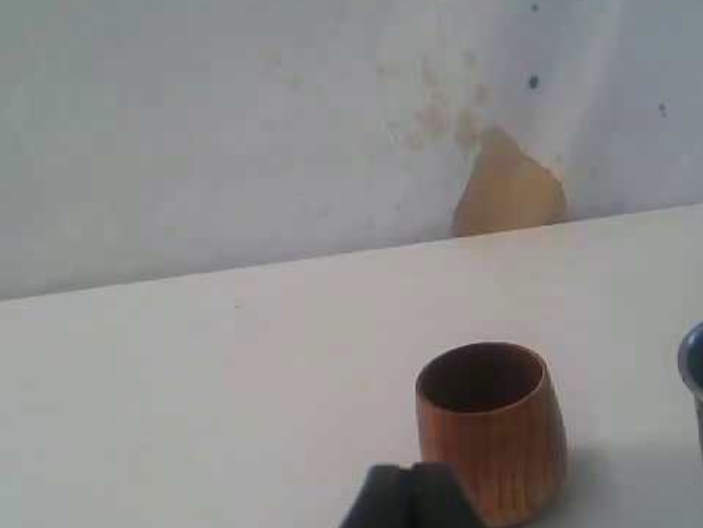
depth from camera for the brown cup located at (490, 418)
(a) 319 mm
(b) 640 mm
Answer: a
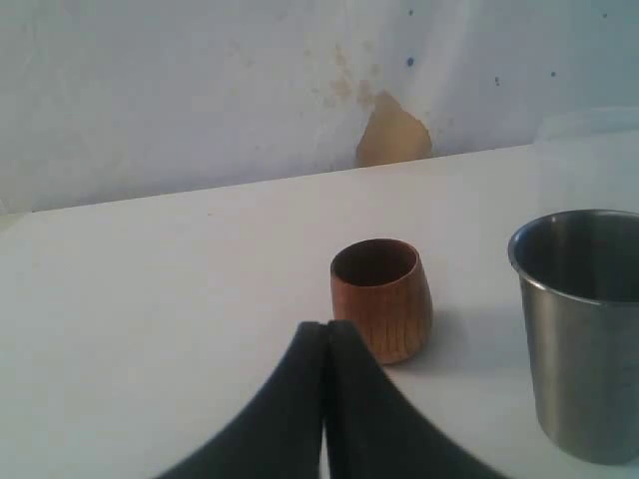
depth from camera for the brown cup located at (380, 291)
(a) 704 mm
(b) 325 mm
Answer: b
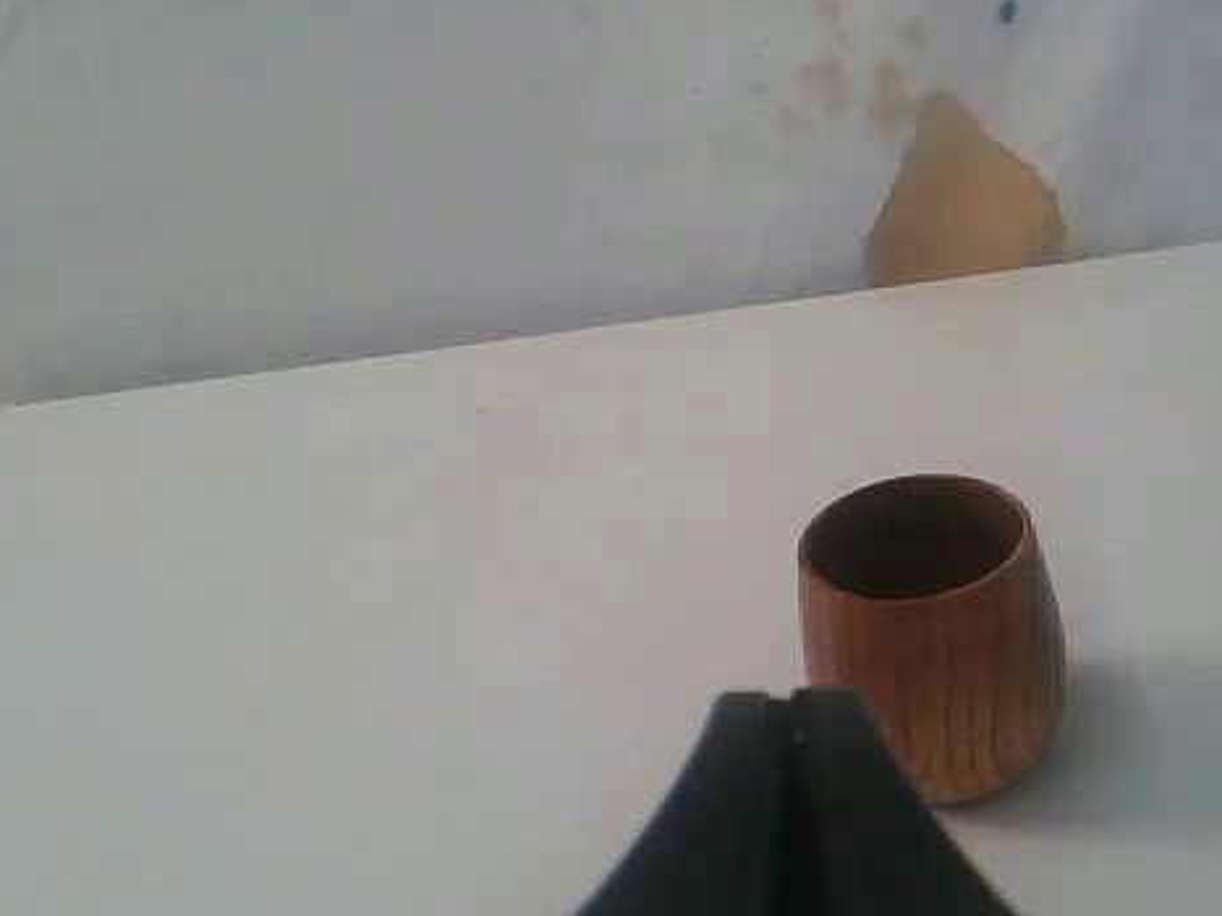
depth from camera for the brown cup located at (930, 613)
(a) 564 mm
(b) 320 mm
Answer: b
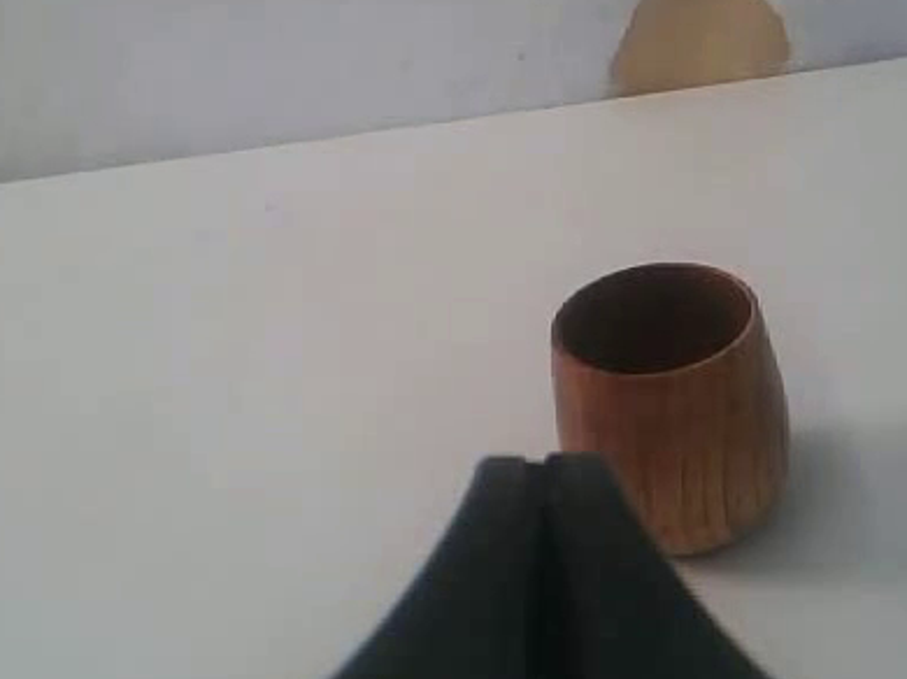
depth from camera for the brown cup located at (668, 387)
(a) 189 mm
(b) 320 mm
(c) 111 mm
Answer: b
